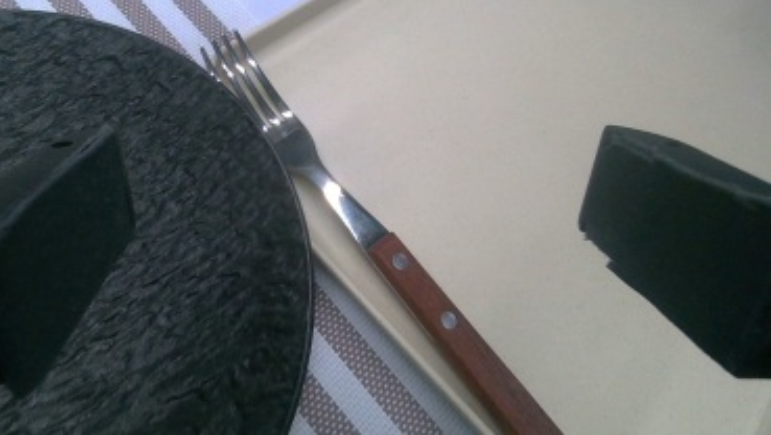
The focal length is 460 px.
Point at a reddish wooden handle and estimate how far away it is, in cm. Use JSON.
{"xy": [496, 387], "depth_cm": 15.6}
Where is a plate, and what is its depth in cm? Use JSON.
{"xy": [184, 354], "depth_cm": 14.3}
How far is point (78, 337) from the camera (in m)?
0.14
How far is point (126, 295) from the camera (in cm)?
15.0
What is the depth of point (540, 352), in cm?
17.4
